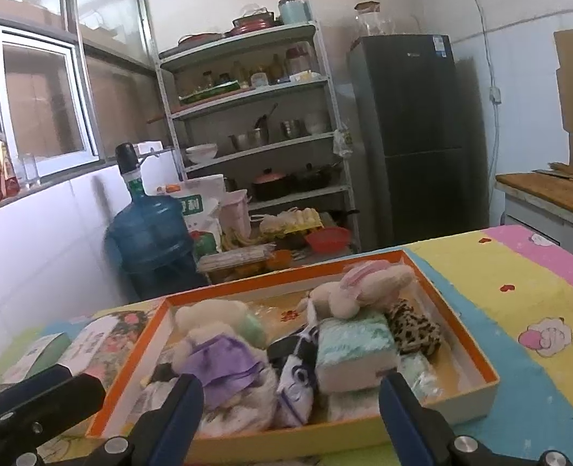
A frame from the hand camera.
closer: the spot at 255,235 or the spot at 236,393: the spot at 236,393
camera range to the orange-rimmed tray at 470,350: 205 millimetres
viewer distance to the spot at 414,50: 1583 millimetres
